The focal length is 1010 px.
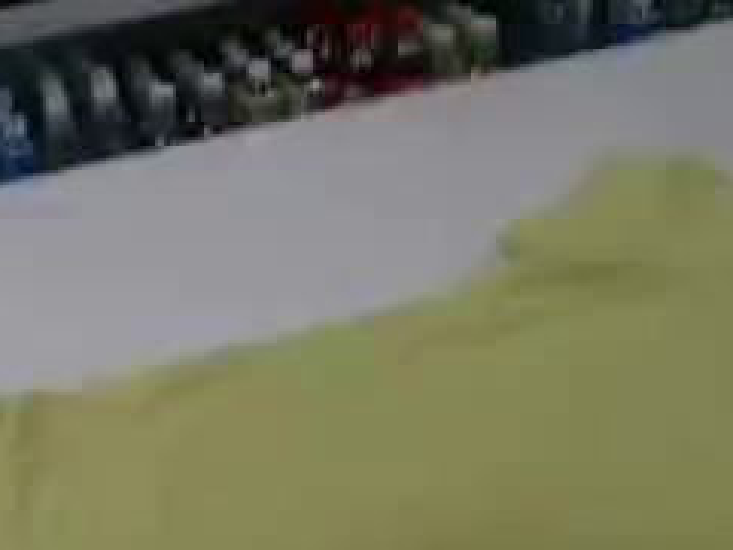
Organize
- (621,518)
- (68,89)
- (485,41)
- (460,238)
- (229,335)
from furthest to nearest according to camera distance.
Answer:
(485,41)
(68,89)
(460,238)
(229,335)
(621,518)

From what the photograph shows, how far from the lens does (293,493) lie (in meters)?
0.38

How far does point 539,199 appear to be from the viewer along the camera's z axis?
0.60 m

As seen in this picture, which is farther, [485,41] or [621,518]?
[485,41]

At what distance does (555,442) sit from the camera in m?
0.41

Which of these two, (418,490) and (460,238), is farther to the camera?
(460,238)

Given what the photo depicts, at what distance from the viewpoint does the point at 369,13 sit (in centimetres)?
156.5

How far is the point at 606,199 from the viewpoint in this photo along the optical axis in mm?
594

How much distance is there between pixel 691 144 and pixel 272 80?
900 millimetres

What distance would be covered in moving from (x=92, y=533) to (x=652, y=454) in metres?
0.21

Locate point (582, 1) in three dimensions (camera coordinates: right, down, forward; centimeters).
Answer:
(28.5, -37.7, 152.9)

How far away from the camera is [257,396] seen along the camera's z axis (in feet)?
1.42

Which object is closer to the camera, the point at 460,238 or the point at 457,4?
the point at 460,238

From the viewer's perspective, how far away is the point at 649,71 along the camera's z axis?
2.526ft

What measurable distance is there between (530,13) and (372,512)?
4.426 feet

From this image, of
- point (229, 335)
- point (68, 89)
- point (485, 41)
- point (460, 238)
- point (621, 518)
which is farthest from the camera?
point (485, 41)

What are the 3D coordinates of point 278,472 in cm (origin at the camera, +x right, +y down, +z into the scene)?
(-3.4, 7.7, 38.9)

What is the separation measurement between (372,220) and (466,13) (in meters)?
1.14

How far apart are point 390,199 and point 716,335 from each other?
19.9 cm

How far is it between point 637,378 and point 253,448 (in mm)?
161

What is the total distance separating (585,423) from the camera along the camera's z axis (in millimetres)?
419

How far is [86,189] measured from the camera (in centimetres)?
62.7

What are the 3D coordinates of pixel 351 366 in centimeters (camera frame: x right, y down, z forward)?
(-0.8, 4.1, 45.4)
